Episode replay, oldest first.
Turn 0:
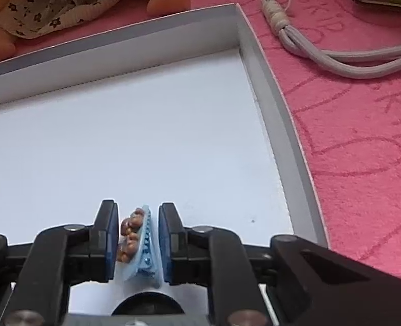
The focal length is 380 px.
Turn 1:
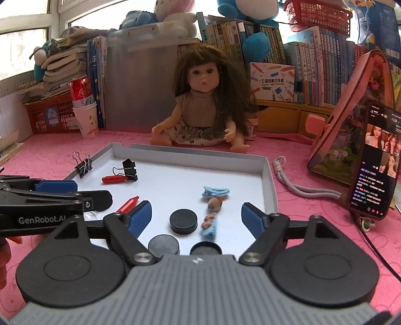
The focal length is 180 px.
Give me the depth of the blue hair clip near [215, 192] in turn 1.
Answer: 25.6 cm
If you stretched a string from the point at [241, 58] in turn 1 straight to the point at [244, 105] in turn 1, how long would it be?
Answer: 15.9 cm
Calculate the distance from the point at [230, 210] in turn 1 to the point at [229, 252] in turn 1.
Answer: 6.7 cm
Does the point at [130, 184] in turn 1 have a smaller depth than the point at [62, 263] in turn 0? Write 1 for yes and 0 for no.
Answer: 0
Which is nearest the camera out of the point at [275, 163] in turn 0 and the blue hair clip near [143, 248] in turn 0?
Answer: the blue hair clip near [143, 248] in turn 0
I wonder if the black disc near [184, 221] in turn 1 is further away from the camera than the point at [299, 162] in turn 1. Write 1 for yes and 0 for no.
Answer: 0
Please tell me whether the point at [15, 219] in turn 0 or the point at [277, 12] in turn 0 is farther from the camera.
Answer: the point at [277, 12] in turn 0
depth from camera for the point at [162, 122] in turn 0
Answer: 22.2 cm
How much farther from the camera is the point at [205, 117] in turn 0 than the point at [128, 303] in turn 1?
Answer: 18.3 cm
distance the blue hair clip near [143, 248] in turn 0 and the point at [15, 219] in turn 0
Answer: 8.6 cm
